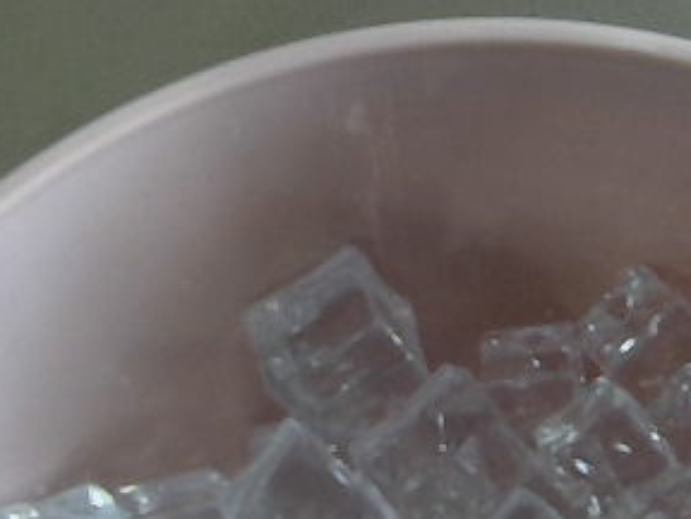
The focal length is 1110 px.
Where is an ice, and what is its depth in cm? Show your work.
Location: (337, 339)
Edges: (269, 390), (407, 303)
Size in the image = √((407 − 269)² + (390 − 303)²) = 163 px
True size ≈ 2.8 cm
Depth = focal length × true size / size in the image = 1110 × 2.8 / 163 = 19.1 cm
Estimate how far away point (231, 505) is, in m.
0.18
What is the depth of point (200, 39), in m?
0.25
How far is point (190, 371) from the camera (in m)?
0.19
